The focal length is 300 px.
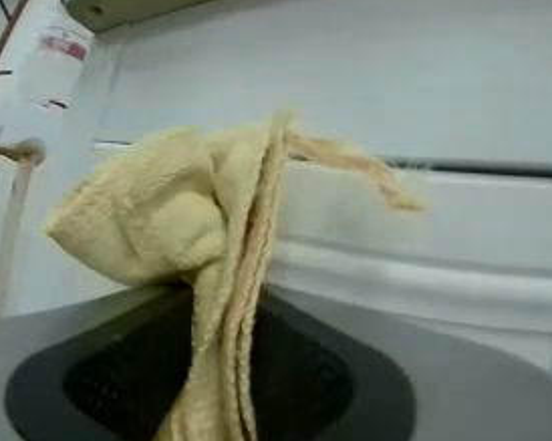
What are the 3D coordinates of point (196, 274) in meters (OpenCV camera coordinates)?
(-0.026, 0.019, 0.102)

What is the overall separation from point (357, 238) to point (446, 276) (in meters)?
0.033

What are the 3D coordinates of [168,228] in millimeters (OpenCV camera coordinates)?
(-35, 4, 97)

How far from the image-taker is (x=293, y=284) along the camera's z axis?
0.399 feet

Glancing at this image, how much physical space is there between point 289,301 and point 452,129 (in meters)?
0.080

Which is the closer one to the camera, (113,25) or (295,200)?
(295,200)

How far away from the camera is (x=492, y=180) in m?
0.095

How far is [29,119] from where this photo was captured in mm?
778

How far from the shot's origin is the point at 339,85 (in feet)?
0.377

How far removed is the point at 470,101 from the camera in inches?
3.82

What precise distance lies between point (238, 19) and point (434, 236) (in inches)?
5.35

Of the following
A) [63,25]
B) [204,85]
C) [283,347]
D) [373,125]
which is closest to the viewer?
[283,347]

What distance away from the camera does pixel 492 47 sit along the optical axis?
0.093m

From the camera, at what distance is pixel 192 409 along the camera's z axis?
0.360 ft

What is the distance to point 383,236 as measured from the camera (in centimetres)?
10.8

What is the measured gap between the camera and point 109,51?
6.84 inches

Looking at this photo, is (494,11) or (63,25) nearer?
(494,11)

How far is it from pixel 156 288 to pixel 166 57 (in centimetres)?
13.2

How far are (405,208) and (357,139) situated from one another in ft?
0.100

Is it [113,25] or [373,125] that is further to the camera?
[113,25]

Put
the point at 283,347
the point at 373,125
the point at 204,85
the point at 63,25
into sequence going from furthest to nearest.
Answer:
the point at 63,25
the point at 204,85
the point at 373,125
the point at 283,347

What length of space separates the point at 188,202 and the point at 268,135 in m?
0.034

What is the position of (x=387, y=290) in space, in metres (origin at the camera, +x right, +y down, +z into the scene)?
(0.039, 0.025, 0.109)
